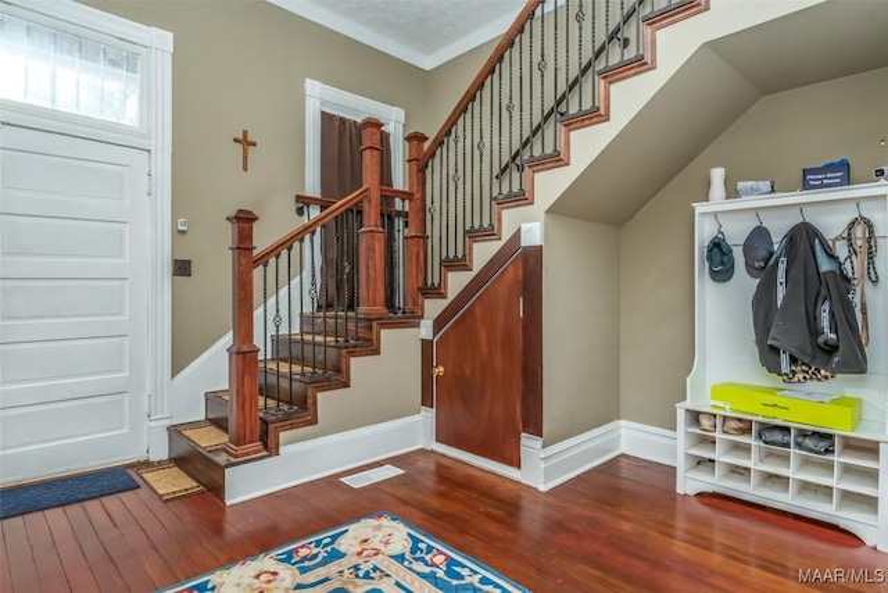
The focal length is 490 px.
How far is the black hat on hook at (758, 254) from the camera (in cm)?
284.8
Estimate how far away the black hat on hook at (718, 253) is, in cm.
302.0
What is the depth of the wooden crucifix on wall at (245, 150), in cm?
385.9
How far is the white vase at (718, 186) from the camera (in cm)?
301.0
